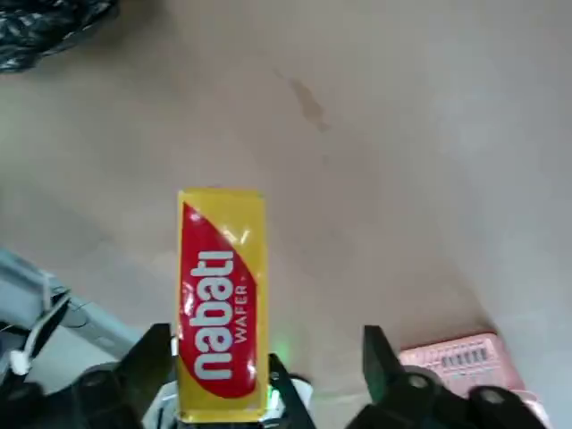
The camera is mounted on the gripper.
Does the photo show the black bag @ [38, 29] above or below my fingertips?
above
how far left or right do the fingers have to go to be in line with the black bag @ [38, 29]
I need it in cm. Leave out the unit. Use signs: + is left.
27.2
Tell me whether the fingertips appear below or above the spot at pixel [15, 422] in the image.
above
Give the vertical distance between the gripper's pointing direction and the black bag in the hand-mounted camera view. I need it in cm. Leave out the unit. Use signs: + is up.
23.1
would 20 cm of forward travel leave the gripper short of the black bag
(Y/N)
Y
